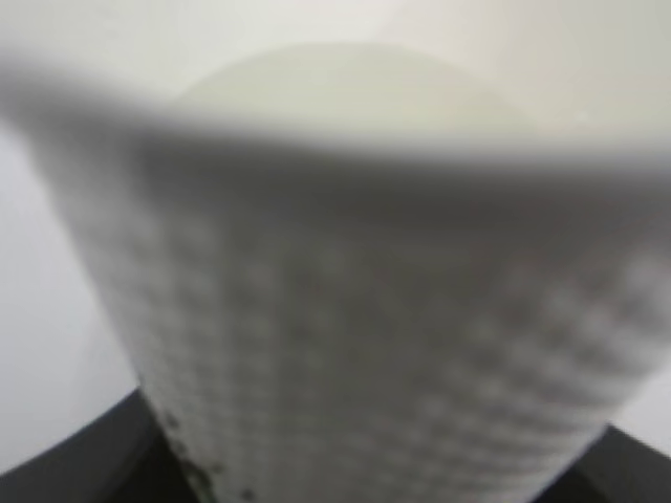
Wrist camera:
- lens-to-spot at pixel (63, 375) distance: 0.134 m
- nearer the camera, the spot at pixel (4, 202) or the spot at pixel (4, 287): the spot at pixel (4, 287)
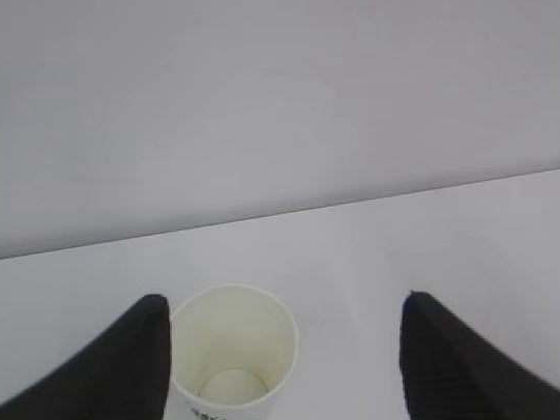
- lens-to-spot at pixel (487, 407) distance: 0.077 m
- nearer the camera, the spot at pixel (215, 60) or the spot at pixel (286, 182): the spot at pixel (215, 60)
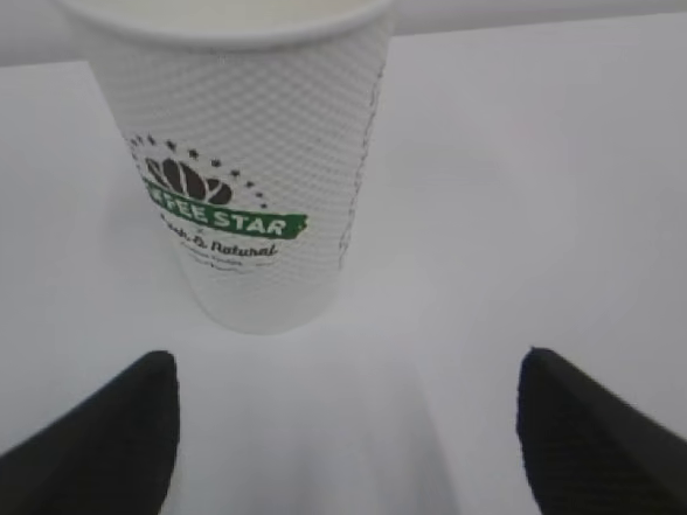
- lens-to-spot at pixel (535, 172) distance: 0.275 m
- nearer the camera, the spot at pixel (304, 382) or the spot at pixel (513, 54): the spot at pixel (304, 382)
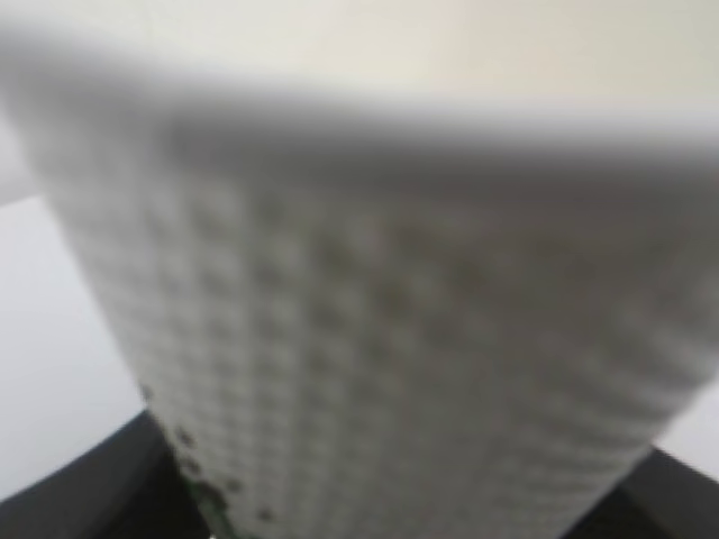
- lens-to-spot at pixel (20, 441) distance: 0.190 m
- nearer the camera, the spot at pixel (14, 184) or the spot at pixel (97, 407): the spot at pixel (97, 407)
